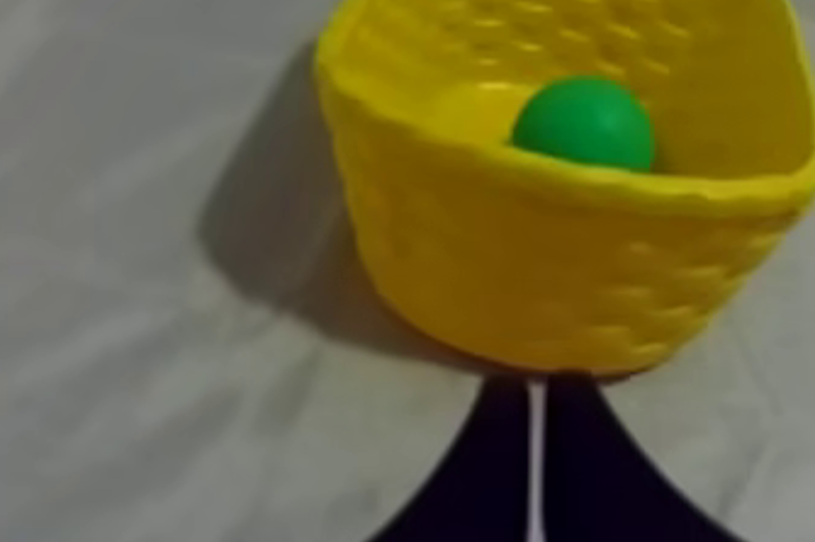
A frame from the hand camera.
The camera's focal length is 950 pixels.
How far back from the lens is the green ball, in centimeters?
Roughly 42.4 centimeters.

